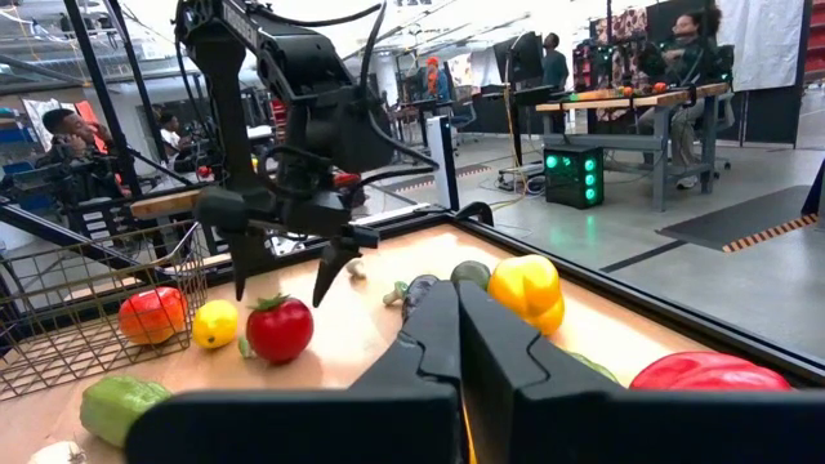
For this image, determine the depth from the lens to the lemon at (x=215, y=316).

~0.501 metres

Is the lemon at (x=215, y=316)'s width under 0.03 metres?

no

